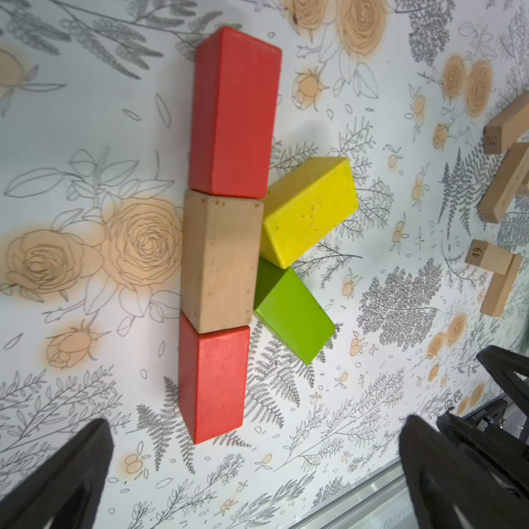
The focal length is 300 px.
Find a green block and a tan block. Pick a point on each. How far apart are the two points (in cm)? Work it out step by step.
Green block: pixel (291, 314), depth ~ 16.5 cm
Tan block: pixel (219, 261), depth ~ 13.3 cm
Gap in the image plane ~ 4.6 cm
Depth gap = 16.5 - 13.3 = 3.2 cm
Distance = sqrt(gap in the image plane**2 + depth gap**2) = sqrt(4.6**2 + 3.2**2) = 5.6 cm
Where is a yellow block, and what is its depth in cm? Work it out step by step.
Pixel: (309, 208)
Edges: (261, 241), (350, 167)
Size in pixels = sqrt((350 - 261)**2 + (241 - 167)**2) = 116 px
Real size ~ 6.1 cm
Distance = focal length * real size / size in pixels = 300 * 6.1 / 116 = 15.8 cm
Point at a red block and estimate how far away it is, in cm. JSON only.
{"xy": [234, 110], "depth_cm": 11.9}
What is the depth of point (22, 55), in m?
0.10
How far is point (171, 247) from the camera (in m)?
0.15
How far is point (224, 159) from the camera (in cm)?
12.3
